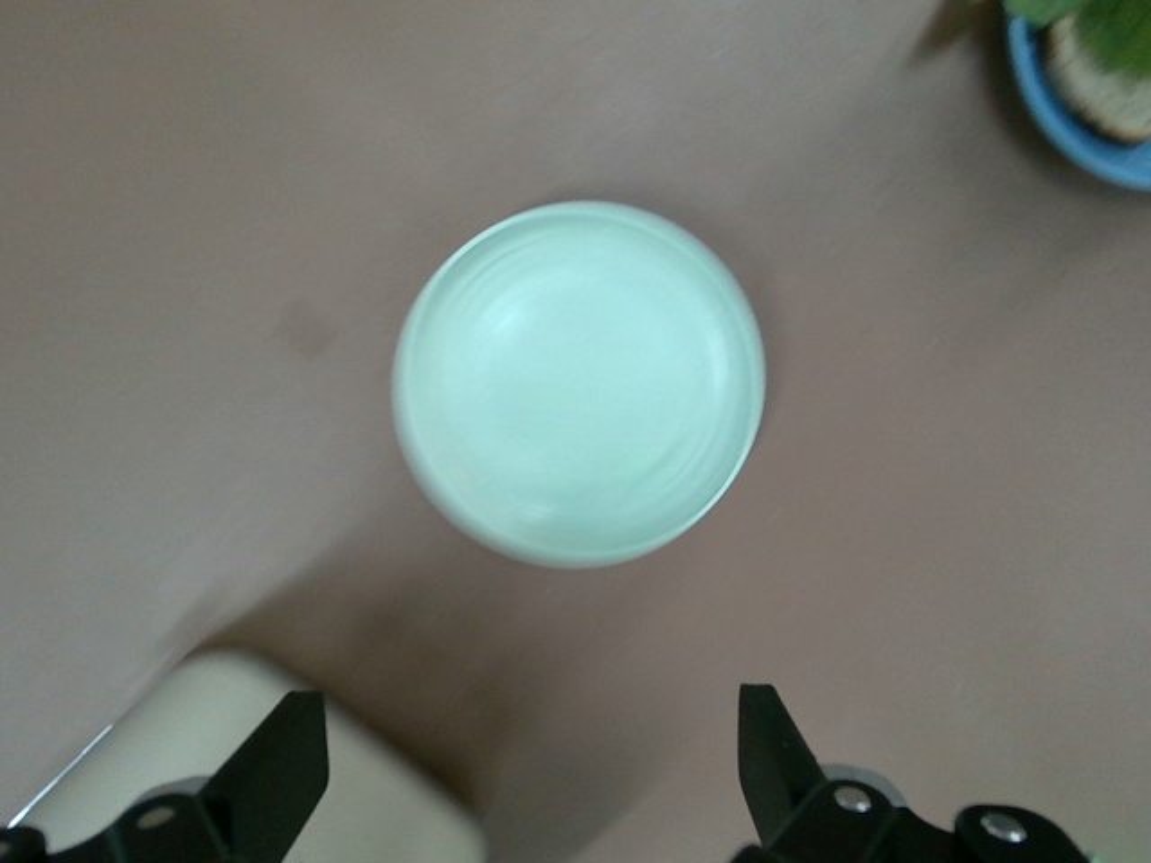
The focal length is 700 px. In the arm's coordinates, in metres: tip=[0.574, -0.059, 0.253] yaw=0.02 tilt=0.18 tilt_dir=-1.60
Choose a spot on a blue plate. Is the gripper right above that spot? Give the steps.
Blue plate: pixel (578, 396)
Spot straight below the gripper: (566, 430)
Gap right in the picture ≈ 0.007 m
Gap up in the picture ≈ 0.020 m
Picture right, in the arm's axes = (cos(yaw), sin(yaw)) = (cos(0.02), sin(0.02)) = (1.000, 0.020)
Picture up, in the arm's axes = (-sin(yaw), cos(yaw)) = (-0.020, 1.000)
Move = gap right × picture right + gap up × picture up = 0.007 × (1.000, 0.020) + 0.020 × (-0.020, 1.000) = (0.007, 0.020) m
Goal = tip + move = (0.574, -0.059) + (0.007, 0.020) = (0.581, -0.039) m
Distance to move = √(0.007² + 0.020²) = 0.021 m
Lined up (within 0.02 m)? 0.021 ≥ 0.02, so no
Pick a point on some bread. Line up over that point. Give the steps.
Bread: pixel (1108, 99)
Spot straight below the gripper: (566, 430)
Gap right in the picture ≈ 0.286 m
Gap up in the picture ≈ 0.171 m
Picture right, in the arm's axes = (cos(yaw), sin(yaw)) = (cos(0.02), sin(0.02)) = (1.000, 0.020)
Picture up, in the arm's axes = (-sin(yaw), cos(yaw)) = (-0.020, 1.000)
Move = gap right × picture right + gap up × picture up = 0.286 × (1.000, 0.020) + 0.171 × (-0.020, 1.000) = (0.283, 0.177) m
Goal = tip + move = (0.574, -0.059) + (0.283, 0.177) = (0.857, 0.118) m
Distance to move = √(0.283² + 0.177²) = 0.334 m
Already lined up (within 0.02 m)? 0.334 ≥ 0.02, so no
